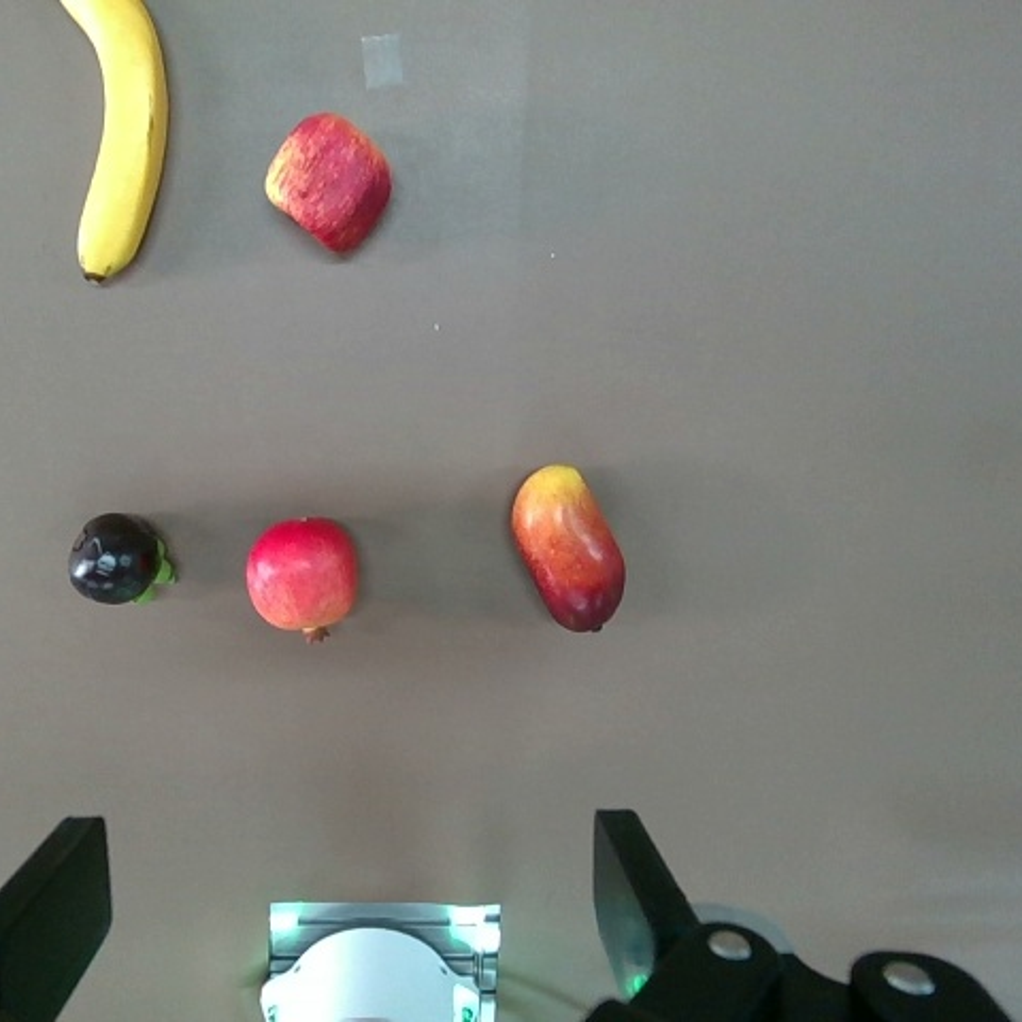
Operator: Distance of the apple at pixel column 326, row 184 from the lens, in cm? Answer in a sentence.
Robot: The z-distance from the camera to the apple at pixel column 326, row 184 is 48.5 cm.
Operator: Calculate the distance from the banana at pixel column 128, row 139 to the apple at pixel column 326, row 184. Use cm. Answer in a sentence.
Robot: The Euclidean distance from the banana at pixel column 128, row 139 to the apple at pixel column 326, row 184 measures 12.8 cm.
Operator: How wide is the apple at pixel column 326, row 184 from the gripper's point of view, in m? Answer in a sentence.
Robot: The true width of the apple at pixel column 326, row 184 is 0.073 m.
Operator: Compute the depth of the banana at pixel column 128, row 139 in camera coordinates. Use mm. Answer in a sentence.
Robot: The banana at pixel column 128, row 139 is at a depth of 500 mm.
